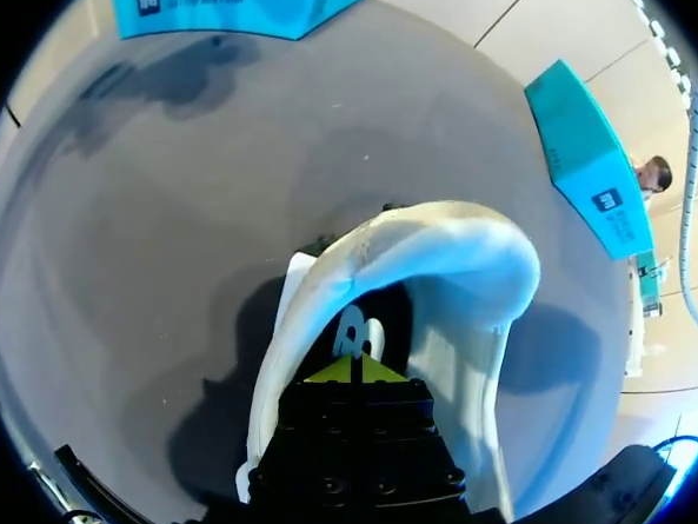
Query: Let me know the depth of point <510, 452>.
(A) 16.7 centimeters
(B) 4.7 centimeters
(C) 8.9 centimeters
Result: (A) 16.7 centimeters
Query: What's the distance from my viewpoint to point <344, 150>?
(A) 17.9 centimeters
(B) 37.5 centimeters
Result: (A) 17.9 centimeters
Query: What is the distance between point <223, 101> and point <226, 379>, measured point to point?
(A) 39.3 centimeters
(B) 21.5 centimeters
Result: (B) 21.5 centimeters
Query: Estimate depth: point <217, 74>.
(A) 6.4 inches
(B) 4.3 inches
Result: (A) 6.4 inches
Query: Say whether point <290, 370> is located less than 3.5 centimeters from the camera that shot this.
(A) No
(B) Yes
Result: (A) No
